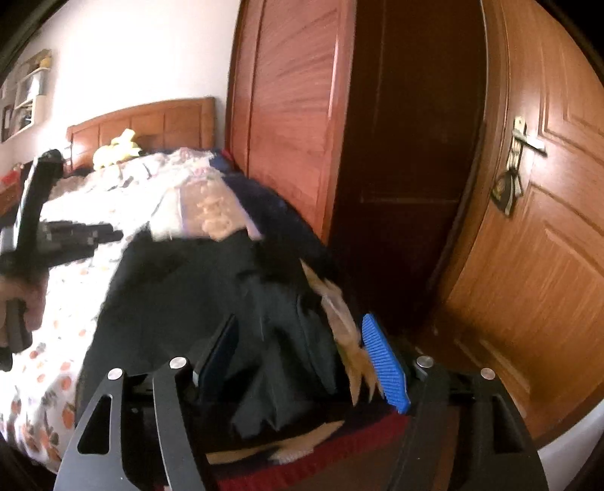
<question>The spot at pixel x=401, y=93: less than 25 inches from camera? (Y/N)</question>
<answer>Y</answer>
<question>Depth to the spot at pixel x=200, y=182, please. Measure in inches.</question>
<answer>Approx. 28.6 inches</answer>
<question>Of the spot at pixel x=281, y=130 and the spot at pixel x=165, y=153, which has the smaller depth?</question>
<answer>The spot at pixel x=281, y=130</answer>
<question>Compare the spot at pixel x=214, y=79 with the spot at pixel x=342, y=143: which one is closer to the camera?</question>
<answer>The spot at pixel x=342, y=143</answer>
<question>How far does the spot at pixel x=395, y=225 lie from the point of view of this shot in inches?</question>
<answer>Approx. 22.3 inches</answer>
